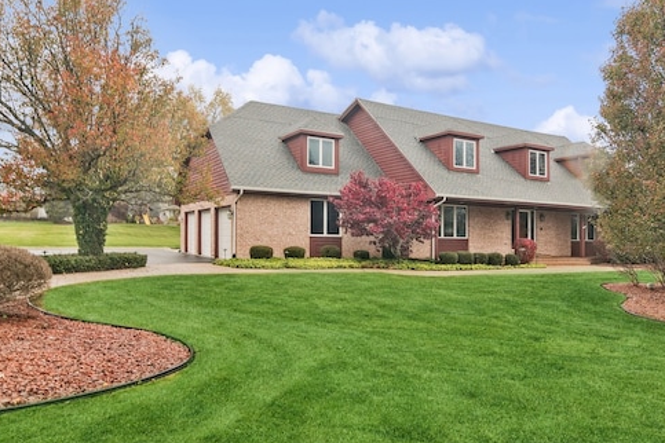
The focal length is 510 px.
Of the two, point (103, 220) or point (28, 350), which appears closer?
point (28, 350)

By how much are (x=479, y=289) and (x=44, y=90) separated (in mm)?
14799

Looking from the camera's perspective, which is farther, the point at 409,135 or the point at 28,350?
the point at 409,135

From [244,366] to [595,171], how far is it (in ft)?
38.0

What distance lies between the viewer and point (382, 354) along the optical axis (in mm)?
6623

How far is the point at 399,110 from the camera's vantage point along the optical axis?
27697 millimetres

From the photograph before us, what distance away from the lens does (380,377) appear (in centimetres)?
562

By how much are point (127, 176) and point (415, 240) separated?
34.5 feet

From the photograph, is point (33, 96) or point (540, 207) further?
point (540, 207)

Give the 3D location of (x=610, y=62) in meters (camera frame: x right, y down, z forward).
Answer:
(7.01, -4.01, 12.54)

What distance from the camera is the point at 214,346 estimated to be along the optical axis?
6.95 metres

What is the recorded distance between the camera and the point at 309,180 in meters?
21.8

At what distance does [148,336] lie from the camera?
7.45m

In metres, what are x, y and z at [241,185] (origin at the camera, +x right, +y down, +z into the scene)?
(-3.45, -1.39, 20.07)

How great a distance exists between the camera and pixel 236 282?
13.5 metres

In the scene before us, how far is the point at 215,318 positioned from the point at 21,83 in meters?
12.9

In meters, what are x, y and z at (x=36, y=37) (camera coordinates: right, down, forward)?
(-9.18, -5.72, 16.90)

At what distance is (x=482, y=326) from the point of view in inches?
333

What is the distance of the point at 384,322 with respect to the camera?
8.75m

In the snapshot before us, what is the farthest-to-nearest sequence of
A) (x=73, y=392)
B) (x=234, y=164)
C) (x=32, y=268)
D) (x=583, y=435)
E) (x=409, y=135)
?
1. (x=409, y=135)
2. (x=234, y=164)
3. (x=32, y=268)
4. (x=73, y=392)
5. (x=583, y=435)

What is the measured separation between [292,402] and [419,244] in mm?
18528

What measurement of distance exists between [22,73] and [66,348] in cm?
1381

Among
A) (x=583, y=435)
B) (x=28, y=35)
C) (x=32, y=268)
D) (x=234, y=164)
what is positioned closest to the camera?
(x=583, y=435)
